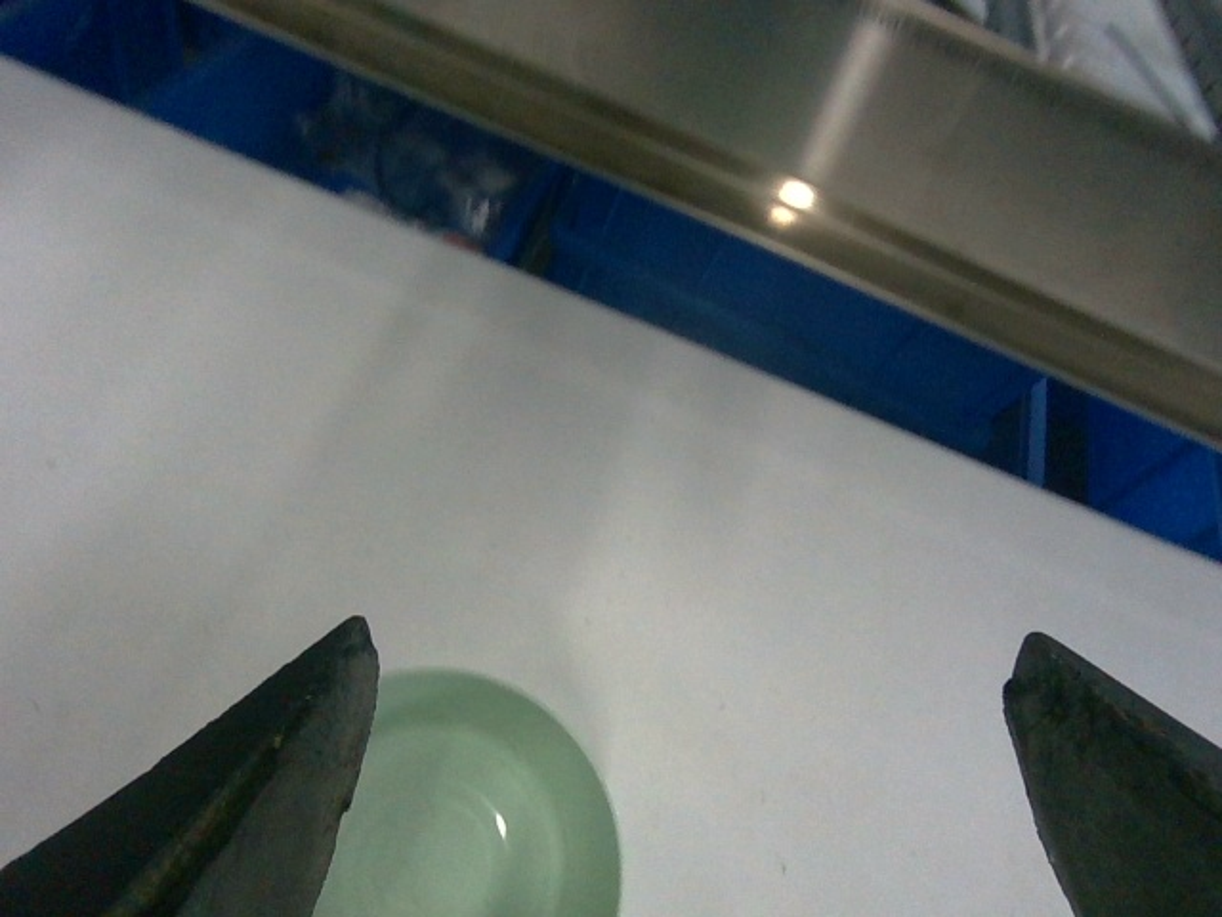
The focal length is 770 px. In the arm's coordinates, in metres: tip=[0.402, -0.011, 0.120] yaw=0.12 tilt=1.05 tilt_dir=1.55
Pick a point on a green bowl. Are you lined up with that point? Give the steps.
Green bowl: pixel (476, 818)
Where the gripper would land if it went straight down: (517, 802)
Offset right in the picture ≈ -0.014 m
Offset up in the picture ≈ -0.005 m
Picture right, in the arm's axes = (cos(yaw), sin(yaw)) = (cos(0.12), sin(0.12)) = (0.993, 0.120)
Picture up, in the arm's axes = (-sin(yaw), cos(yaw)) = (-0.120, 0.993)
Move = offset right × picture right + offset up × picture up = -0.014 × (0.993, 0.120) + (-0.005) × (-0.120, 0.993) = (-0.013, -0.007) m
Goal = tip + move = (0.402, -0.011) + (-0.013, -0.007) = (0.389, -0.018) m
Length of the move = √((-0.013)² + (-0.007)²) = 0.015 m
Lined up (within 0.02 m)? 0.015 < 0.02, so yes
